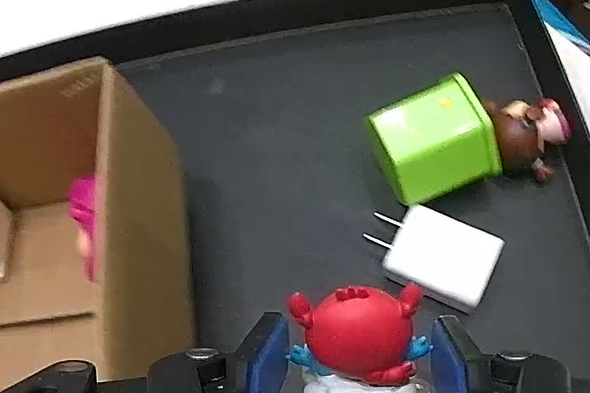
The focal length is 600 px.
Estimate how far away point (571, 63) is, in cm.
33.2
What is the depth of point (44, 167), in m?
0.272
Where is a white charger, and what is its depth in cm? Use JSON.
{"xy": [445, 257], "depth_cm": 26.7}
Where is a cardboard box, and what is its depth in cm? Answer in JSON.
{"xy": [139, 215], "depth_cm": 22.0}
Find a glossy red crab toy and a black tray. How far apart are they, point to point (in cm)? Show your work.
Glossy red crab toy: pixel (357, 336), depth ~ 12.6 cm
Black tray: pixel (579, 167), depth ~ 29.1 cm
Difference across the image ~ 11.9 cm
Depth difference = 29.1 - 12.6 = 16.5 cm
Straight-line distance = sqrt(difference across the image**2 + depth difference**2) = sqrt(11.9**2 + 16.5**2) = 20.3 cm
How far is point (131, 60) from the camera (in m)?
0.349
